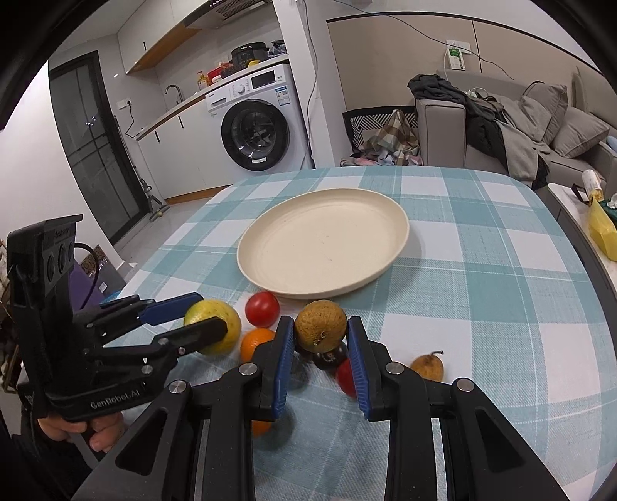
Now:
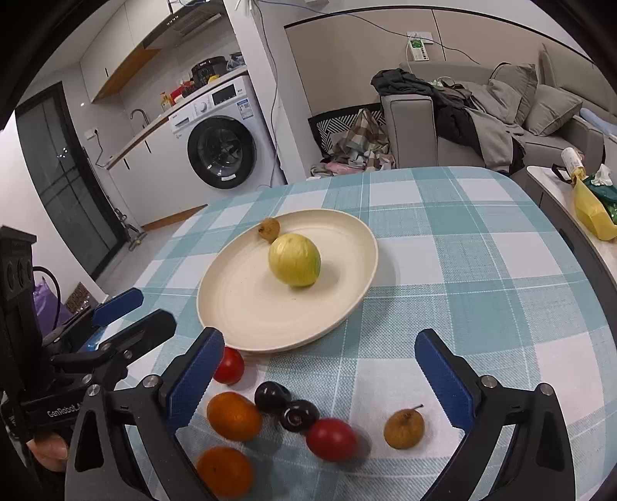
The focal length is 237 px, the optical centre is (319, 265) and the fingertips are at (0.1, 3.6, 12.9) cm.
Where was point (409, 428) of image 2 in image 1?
[432, 368]
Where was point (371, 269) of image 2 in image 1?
[401, 242]
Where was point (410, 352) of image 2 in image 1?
[432, 312]
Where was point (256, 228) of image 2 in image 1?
[296, 198]
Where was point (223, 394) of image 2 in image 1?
[258, 332]
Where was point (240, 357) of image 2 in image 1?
[276, 302]
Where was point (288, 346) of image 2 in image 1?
[322, 292]
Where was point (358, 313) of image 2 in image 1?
[387, 276]
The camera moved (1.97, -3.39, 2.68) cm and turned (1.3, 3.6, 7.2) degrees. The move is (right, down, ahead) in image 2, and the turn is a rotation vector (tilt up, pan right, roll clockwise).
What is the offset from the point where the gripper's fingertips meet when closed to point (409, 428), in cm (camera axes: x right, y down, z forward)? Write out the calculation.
In image 1: (432, 368)
Lens distortion: too large to triangulate
Depth by eye ≈ 10.3 cm
Right of the camera ≈ 5.1 cm
Down from the camera ≈ 9.3 cm
From the fingertips = (right, down, depth) − fingertips = (5.1, 9.3, 10.3) − (0.1, 3.6, 12.9) = (5.0, 5.7, -2.6) cm
Would closing now pinch that exact spot? no
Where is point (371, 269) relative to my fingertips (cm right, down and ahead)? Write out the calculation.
In image 1: (401, 242)
Lens distortion: too large to triangulate
Depth by eye ≈ 20.7 cm
Right of the camera = (x − centre x) × depth / focal length = (371 − 319) × 20.7 / 237 = 4.5 cm
Down from the camera = (y − centre y) × depth / focal length = (269 − 265) × 20.7 / 237 = 0.3 cm
From the fingertips = (right, down, depth) − fingertips = (4.5, 0.3, 20.7) − (0.1, 3.6, 12.9) = (4.4, -3.3, 7.8) cm
Would closing now pinch that exact spot? no
